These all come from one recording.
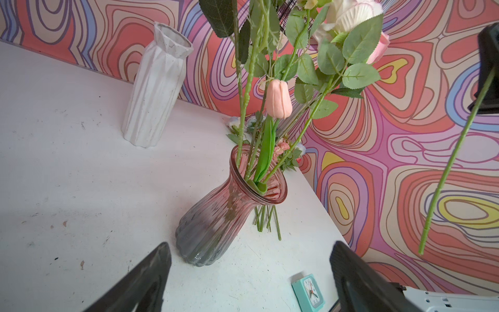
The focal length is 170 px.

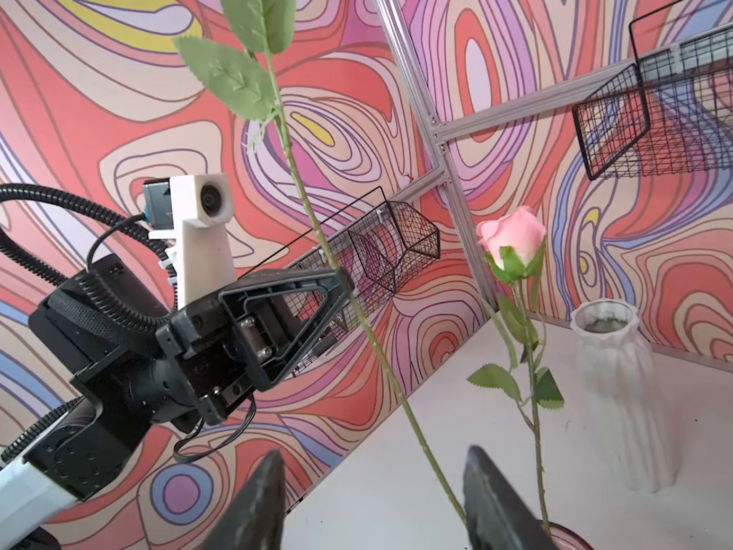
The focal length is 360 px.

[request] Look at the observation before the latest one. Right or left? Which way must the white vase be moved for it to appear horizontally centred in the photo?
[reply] Right
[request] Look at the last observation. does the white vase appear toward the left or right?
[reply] Right
